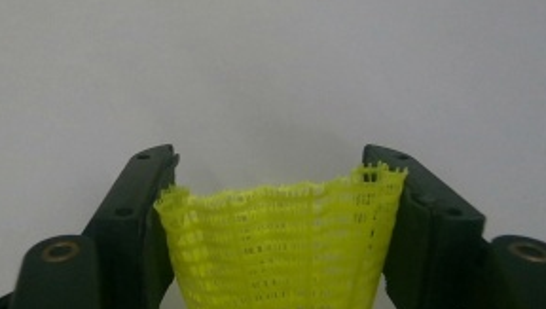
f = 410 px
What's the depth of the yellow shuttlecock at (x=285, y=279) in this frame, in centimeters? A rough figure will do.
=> The camera is 8 centimeters from the yellow shuttlecock at (x=285, y=279).
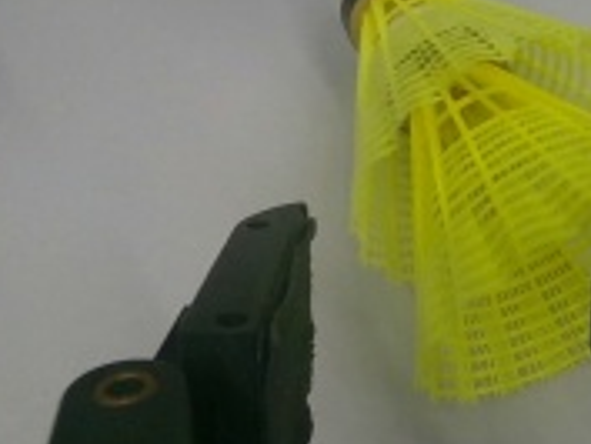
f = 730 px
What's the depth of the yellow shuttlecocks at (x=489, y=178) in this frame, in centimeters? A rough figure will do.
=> The camera is 13 centimeters from the yellow shuttlecocks at (x=489, y=178).
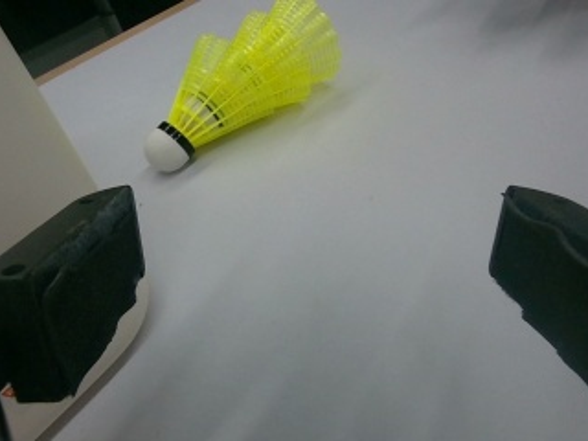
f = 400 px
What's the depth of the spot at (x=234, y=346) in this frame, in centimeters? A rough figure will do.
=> The camera is 15 centimeters from the spot at (x=234, y=346).
